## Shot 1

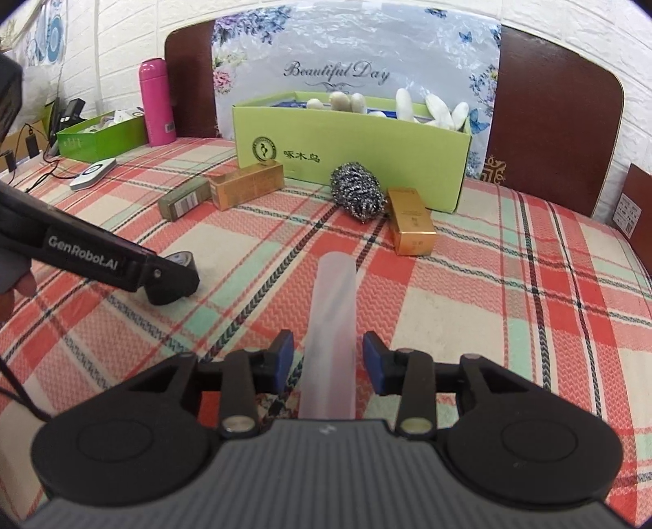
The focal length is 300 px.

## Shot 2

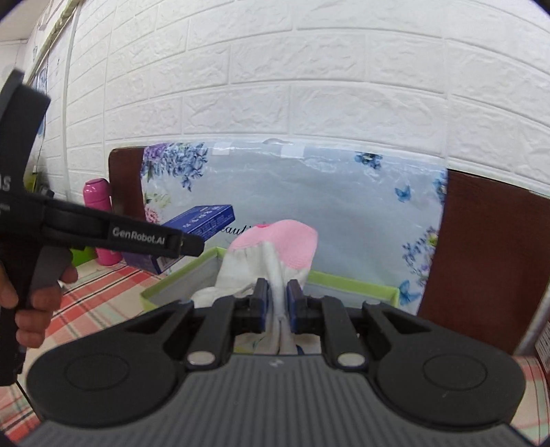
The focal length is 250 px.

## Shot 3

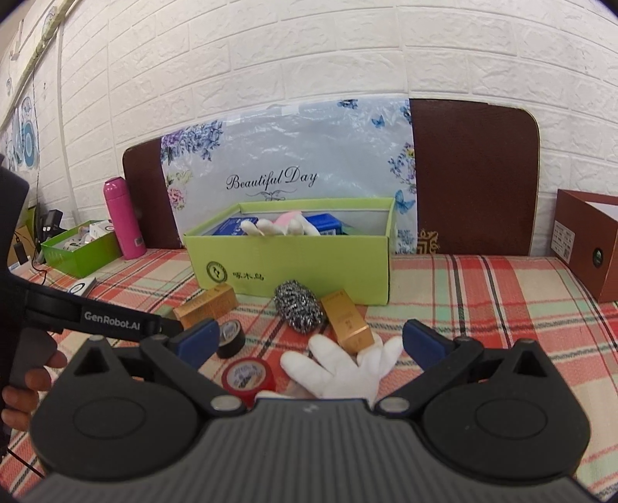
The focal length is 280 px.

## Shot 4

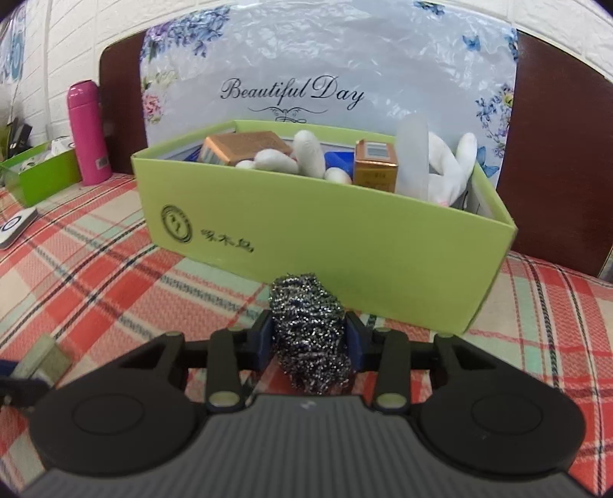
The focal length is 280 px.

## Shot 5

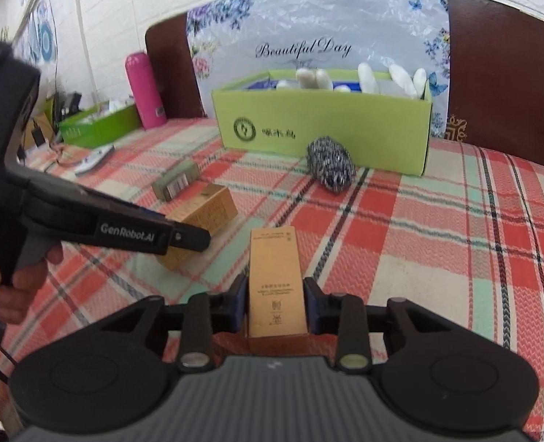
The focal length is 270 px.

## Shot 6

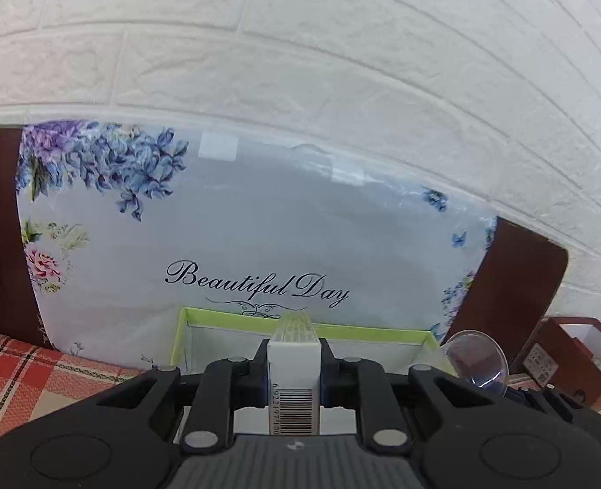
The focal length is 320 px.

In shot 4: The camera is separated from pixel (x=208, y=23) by 25.6 cm.
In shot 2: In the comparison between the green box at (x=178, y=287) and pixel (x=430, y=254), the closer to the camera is pixel (x=430, y=254).
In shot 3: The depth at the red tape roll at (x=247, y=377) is 23.0 cm.
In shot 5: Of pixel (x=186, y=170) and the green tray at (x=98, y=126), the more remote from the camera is the green tray at (x=98, y=126).
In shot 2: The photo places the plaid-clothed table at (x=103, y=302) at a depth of 36.4 cm.
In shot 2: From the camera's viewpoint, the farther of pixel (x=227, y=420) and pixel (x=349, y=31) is pixel (x=349, y=31).
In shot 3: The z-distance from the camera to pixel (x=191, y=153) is 50.1 cm.
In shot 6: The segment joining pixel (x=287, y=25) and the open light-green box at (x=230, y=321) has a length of 27.4 cm.
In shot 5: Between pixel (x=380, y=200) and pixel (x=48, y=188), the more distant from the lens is pixel (x=380, y=200).
